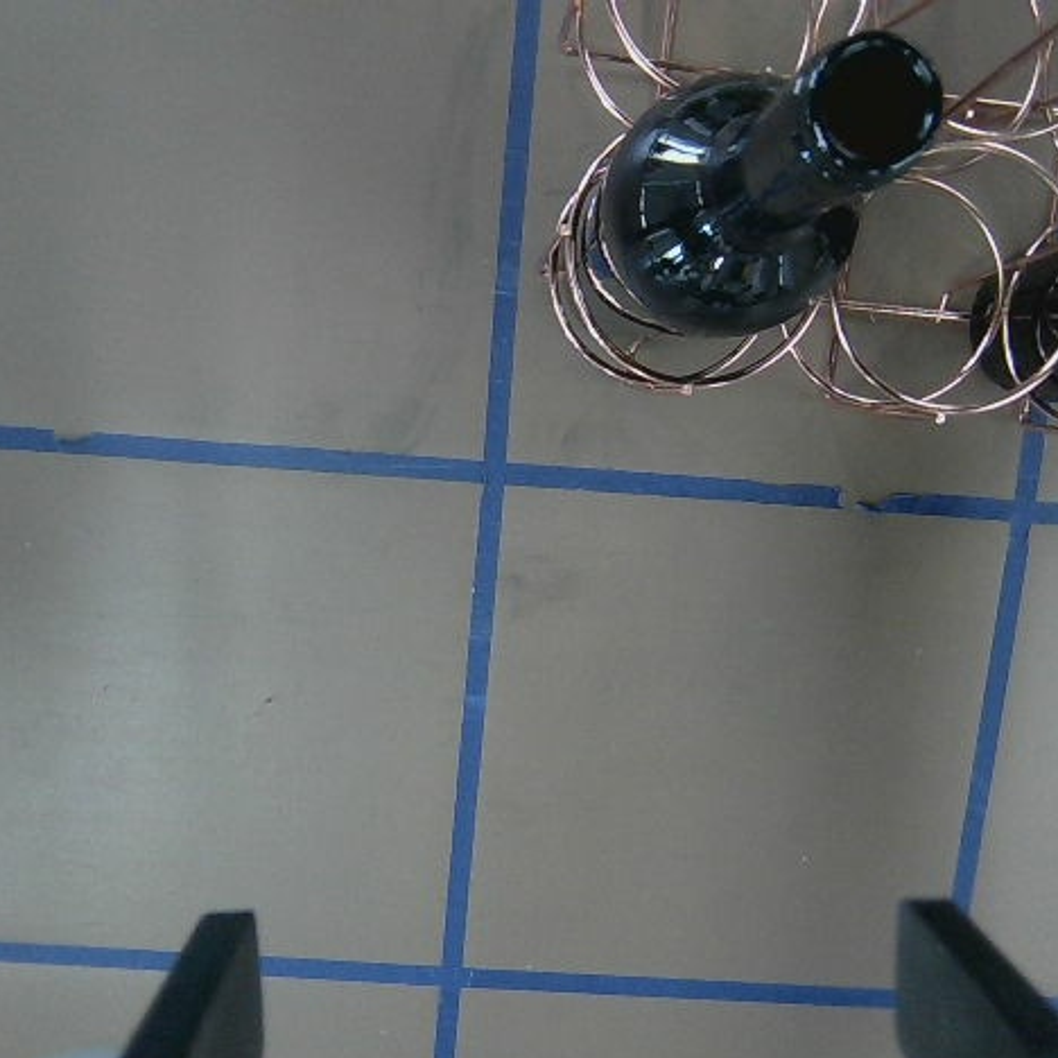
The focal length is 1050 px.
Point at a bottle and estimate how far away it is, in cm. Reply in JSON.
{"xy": [738, 186], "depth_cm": 24.7}
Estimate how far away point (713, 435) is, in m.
0.457
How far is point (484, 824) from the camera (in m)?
0.482
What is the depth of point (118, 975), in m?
0.489
